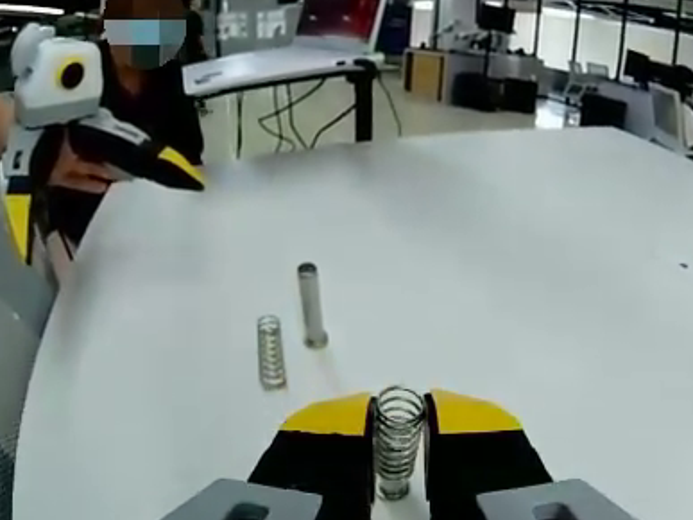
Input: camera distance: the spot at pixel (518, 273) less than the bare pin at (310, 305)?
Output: No
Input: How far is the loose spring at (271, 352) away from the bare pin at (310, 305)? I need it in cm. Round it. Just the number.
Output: 4
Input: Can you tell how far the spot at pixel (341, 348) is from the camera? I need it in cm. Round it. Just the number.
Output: 24
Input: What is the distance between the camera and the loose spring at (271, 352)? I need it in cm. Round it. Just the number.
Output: 23
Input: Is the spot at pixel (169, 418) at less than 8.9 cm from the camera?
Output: No
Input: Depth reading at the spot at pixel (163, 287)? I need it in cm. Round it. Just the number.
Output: 30
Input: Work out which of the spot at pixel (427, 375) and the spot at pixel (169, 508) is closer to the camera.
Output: spot at pixel (169, 508)
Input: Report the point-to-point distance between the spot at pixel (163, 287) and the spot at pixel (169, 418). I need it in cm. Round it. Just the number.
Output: 14
